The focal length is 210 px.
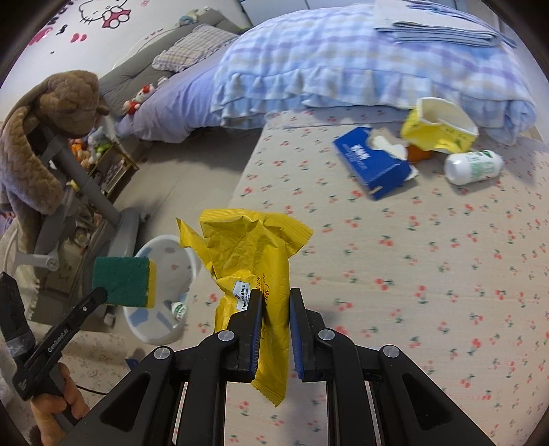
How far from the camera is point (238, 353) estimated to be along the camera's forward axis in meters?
0.071

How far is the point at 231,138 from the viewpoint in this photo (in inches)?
37.80

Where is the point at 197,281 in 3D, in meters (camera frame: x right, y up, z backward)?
(-0.103, -0.052, -0.261)

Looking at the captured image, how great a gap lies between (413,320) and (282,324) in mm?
139

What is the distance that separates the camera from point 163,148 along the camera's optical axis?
1.283 meters

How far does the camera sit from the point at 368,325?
0.174 meters

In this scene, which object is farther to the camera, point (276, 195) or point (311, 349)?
point (276, 195)

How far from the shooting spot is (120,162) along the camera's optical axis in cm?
121.8

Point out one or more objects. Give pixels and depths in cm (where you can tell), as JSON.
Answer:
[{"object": "checked blanket", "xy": [360, 62]}, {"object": "blue tissue box", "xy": [371, 161], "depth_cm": 21.9}, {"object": "yellow wrapper", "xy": [254, 254], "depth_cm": 12.3}]

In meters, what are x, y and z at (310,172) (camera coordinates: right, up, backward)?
(0.046, 0.094, -0.276)

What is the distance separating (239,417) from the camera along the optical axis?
167 millimetres

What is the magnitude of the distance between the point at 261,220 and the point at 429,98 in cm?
24.4

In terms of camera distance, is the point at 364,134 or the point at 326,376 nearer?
the point at 326,376

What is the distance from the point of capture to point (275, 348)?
0.357 feet

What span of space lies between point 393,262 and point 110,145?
174.0 centimetres

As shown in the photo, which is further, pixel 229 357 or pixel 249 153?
pixel 249 153

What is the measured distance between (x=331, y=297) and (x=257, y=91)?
398 millimetres

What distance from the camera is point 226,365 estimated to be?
2.52 inches
